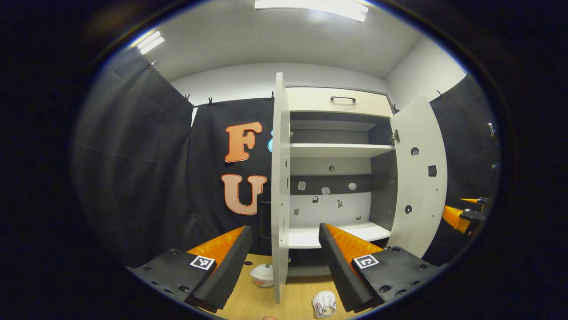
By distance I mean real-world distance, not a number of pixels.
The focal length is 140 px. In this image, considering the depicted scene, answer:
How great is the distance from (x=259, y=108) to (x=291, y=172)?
0.65 metres

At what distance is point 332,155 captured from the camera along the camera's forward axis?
28.03 inches

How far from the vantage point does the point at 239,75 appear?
1599 mm

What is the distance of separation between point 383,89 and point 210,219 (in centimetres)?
275.3

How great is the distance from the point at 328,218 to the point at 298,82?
1.74 metres

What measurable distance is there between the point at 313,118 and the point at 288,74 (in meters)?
1.46

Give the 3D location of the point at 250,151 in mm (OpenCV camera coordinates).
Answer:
(-225, -67, 963)

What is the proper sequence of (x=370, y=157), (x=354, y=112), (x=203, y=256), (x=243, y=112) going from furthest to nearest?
(x=243, y=112), (x=370, y=157), (x=354, y=112), (x=203, y=256)

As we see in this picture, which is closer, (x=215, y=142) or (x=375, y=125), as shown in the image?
(x=375, y=125)

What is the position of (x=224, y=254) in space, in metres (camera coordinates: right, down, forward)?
(-0.047, 0.085, 0.082)

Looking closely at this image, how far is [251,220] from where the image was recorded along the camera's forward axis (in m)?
0.89

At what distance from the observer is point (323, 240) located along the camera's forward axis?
0.12 meters

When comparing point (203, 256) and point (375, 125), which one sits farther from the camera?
point (375, 125)

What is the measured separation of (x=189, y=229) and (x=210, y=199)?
1.040ft

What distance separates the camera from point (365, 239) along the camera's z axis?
439mm

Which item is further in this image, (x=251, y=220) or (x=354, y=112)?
(x=251, y=220)

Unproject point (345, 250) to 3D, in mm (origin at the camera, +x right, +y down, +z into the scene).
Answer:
(51, 83, 85)

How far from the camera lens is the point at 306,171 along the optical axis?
776 mm

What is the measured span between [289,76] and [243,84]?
2.045 feet

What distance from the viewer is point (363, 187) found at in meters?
0.74

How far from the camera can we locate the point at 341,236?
110 mm

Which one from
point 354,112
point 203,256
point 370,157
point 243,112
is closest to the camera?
point 203,256

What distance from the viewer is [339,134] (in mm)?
771
